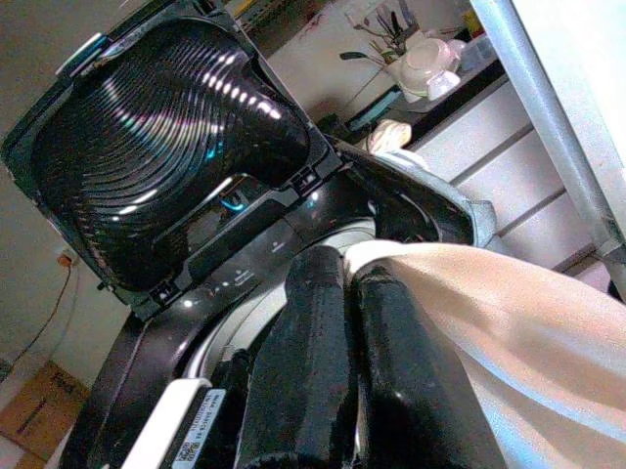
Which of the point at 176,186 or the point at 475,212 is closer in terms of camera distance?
the point at 475,212

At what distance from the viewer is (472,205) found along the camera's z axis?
1.351 feet

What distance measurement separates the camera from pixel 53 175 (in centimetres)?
69.2

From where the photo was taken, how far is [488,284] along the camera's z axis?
0.10 metres

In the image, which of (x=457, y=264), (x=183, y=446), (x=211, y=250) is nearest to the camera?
(x=457, y=264)

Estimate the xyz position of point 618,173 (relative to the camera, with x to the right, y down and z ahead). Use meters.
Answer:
(0.209, -0.039, 0.264)

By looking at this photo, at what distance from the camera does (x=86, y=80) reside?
2.103 feet

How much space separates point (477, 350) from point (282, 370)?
60 millimetres

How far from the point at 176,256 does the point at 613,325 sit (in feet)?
2.48

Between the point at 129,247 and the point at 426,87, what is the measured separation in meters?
0.87

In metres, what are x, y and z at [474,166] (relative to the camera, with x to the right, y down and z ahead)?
(0.427, -0.166, 1.018)

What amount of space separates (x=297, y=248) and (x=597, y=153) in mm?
586

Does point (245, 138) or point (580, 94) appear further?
point (245, 138)

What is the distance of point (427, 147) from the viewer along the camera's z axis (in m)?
1.00

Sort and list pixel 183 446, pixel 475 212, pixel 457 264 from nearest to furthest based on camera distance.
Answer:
pixel 457 264, pixel 183 446, pixel 475 212

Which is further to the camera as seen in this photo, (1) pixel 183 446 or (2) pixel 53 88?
(2) pixel 53 88

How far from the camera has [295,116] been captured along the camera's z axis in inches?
27.26

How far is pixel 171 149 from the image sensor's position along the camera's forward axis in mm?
672

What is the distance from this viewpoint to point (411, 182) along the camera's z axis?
1.558 feet

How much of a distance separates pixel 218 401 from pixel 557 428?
10.4 centimetres

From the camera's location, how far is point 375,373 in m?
0.06

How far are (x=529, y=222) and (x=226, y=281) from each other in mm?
776

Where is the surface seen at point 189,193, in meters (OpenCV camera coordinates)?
(-0.216, -0.066, 0.706)
